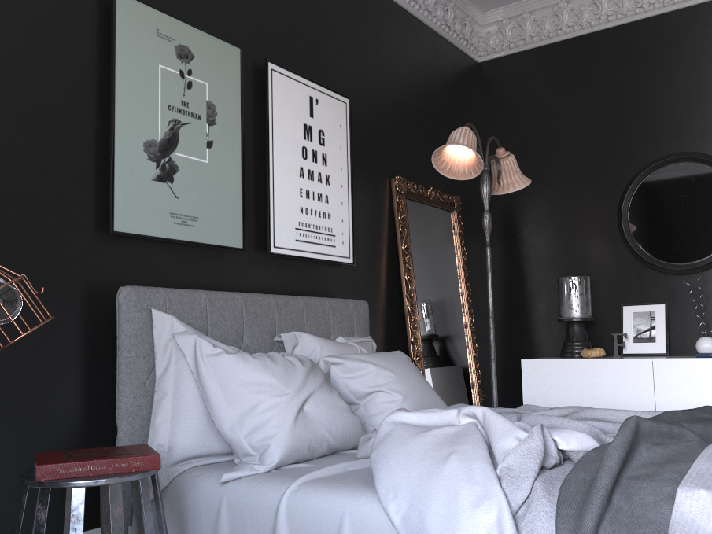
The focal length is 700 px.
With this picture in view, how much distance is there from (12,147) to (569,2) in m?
4.70

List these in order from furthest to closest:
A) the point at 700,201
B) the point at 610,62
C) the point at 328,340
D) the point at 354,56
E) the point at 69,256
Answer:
the point at 610,62 > the point at 700,201 > the point at 354,56 > the point at 328,340 > the point at 69,256

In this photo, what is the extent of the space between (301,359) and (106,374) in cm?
83

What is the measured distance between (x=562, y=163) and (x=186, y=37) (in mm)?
3515

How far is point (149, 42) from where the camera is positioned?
316 centimetres

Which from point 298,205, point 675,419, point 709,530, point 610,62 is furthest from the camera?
point 610,62

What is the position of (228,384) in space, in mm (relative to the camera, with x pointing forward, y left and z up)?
(2717, 496, -457)

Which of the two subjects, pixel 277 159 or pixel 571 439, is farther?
pixel 277 159

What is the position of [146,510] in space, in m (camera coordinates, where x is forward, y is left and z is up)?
(2.08, 0.63, -0.73)

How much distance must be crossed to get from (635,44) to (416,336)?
2.97 m

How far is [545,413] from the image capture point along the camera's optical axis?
9.64 ft

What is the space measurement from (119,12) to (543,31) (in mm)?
3980

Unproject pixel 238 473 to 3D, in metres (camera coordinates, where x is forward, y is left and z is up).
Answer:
(2.46, 0.41, -0.73)

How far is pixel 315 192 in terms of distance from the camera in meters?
4.08

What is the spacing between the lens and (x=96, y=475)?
206 cm

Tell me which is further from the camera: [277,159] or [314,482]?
[277,159]

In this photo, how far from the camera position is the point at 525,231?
5922mm

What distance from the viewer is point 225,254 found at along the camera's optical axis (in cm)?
351

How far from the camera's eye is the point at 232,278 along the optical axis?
354 centimetres

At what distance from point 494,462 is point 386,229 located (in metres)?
2.81

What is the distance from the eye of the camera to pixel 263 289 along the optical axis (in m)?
3.72

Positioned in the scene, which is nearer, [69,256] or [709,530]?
[709,530]

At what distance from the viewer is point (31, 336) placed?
2643mm
